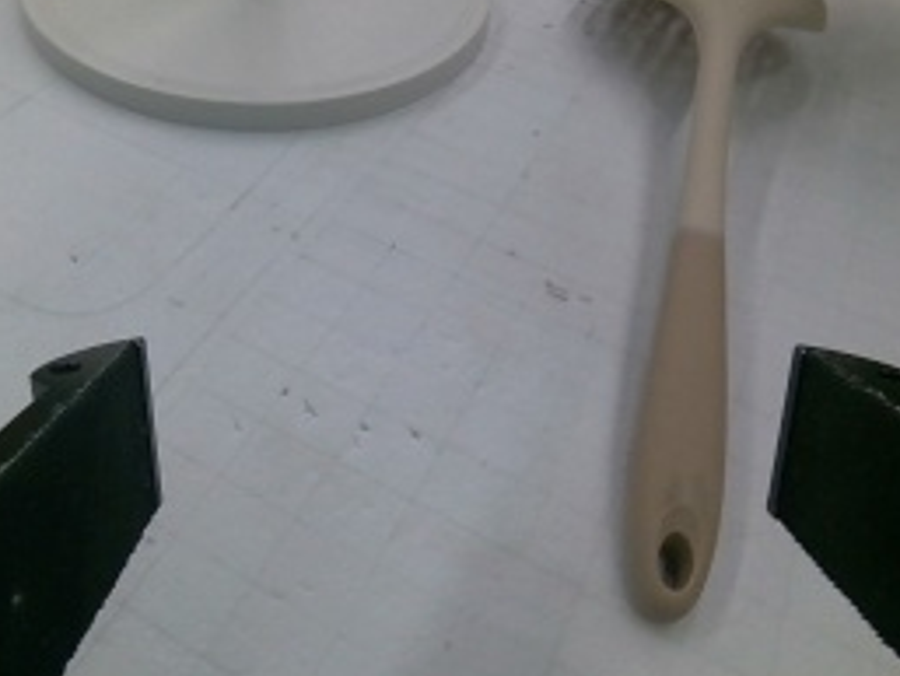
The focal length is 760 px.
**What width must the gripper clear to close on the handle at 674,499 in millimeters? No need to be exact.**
21 mm

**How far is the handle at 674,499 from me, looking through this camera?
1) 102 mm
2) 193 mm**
2) 193 mm

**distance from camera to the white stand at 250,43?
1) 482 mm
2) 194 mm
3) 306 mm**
3) 306 mm

